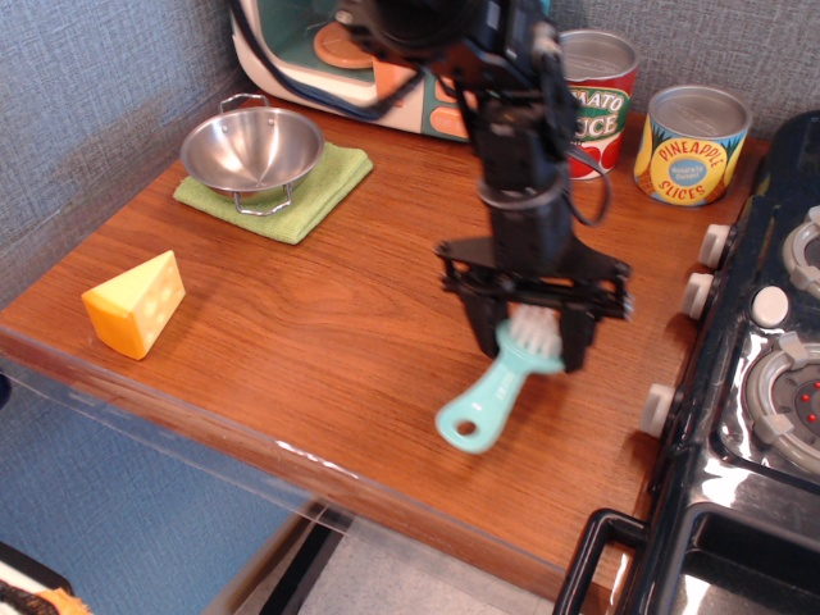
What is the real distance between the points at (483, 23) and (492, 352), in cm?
22.1
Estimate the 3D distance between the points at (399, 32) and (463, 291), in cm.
18.1
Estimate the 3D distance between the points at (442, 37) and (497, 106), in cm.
11.0
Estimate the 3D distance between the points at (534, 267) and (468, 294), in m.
0.04
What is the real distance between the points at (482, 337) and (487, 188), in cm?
9.7
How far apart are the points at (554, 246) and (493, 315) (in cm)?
5.9
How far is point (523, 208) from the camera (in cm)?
35.3
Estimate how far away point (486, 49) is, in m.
0.28
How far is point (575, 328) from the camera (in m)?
0.39
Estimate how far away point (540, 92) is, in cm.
31.8
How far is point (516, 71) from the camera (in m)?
0.29
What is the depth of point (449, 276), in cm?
42.6
